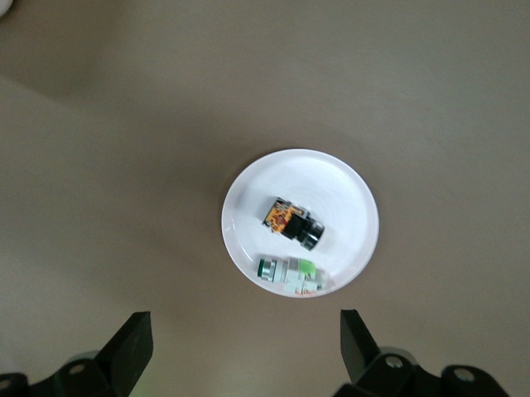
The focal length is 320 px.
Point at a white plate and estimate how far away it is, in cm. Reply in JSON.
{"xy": [313, 179], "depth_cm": 37.1}
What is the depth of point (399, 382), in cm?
9.4
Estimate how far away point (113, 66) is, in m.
0.372
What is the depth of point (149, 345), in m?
0.144
